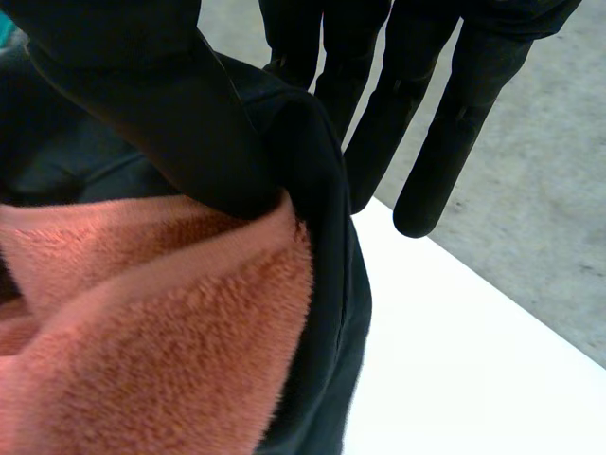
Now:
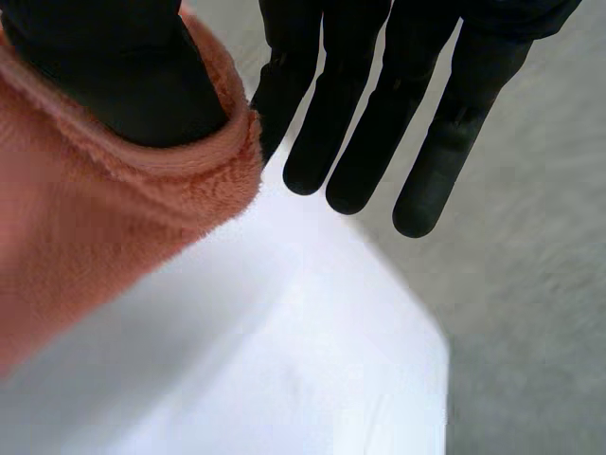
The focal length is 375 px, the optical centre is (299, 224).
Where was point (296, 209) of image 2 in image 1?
[445, 284]
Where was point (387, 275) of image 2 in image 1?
[571, 344]
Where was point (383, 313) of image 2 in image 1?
[590, 396]
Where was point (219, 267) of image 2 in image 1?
[395, 364]
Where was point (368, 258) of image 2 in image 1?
[540, 326]
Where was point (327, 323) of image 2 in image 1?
[533, 419]
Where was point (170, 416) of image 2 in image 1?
out of view
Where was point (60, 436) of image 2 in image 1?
out of view
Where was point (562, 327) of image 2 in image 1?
out of view
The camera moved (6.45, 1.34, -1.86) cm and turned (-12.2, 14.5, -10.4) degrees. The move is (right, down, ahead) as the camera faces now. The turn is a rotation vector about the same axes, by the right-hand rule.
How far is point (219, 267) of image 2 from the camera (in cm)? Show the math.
Match in image 1: (395, 364)
Lens distortion: small
Corrected for the turn = (395, 364) rotated by (12.2, -14.5, 10.4) degrees = (278, 282)
Shift in x = 278 - 219 = 59 px
Pixels from centre = 278 - 299 = -21 px
Depth = (focal length * move right - pixels from centre * move ahead) / shift = (375 * 6.45 - (-21) * (-1.86)) / 59 = (2418.75 - 39.06) / 59 = 2379.69 / 59 = 40.3 cm
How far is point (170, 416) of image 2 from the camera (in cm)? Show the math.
Match in image 1: out of view, so can't triangulate
Depth by eye ~ 27.1 cm
